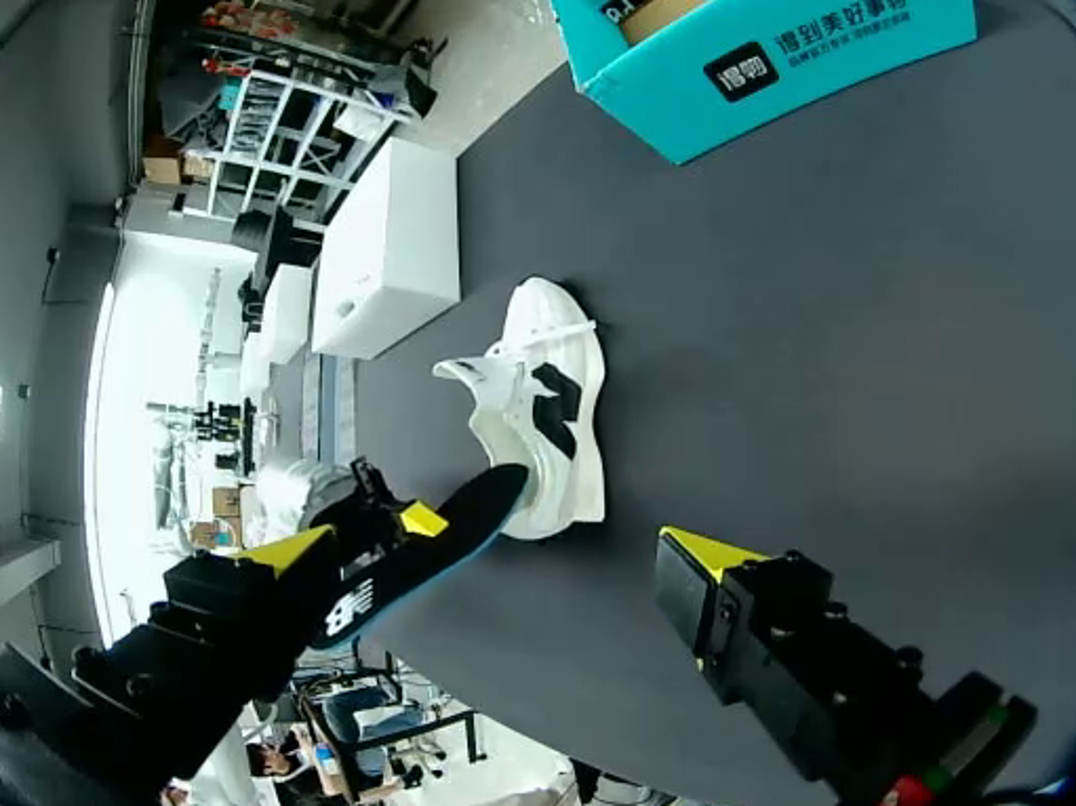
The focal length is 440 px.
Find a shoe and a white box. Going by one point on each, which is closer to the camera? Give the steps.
Shoe: at (535, 384), depth ≈ 44.0 cm
White box: at (390, 245), depth ≈ 63.3 cm
Depths: 44.0 < 63.3
Closer to the camera: shoe
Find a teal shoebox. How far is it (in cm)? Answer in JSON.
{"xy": [704, 66], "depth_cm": 26.6}
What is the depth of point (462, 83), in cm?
254.5
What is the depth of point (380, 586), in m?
0.31
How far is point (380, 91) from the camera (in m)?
2.81
